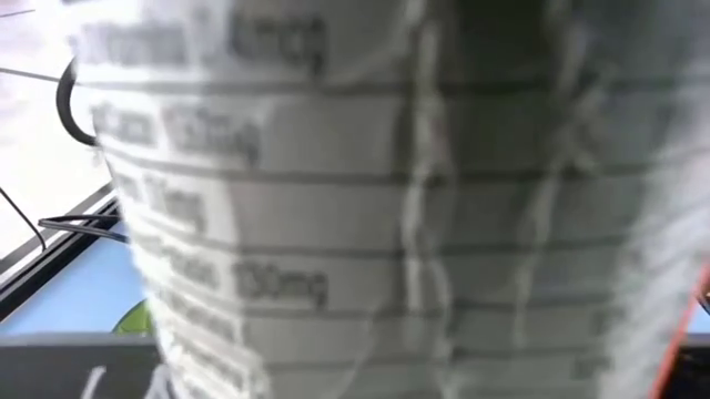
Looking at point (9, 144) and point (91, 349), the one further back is point (9, 144).
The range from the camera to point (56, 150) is 2.01 m.
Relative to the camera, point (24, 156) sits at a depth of 1.95 m.
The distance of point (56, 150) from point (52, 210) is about 0.59 m.
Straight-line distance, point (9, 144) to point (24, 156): 0.20 m.
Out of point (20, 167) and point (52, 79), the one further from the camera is point (52, 79).
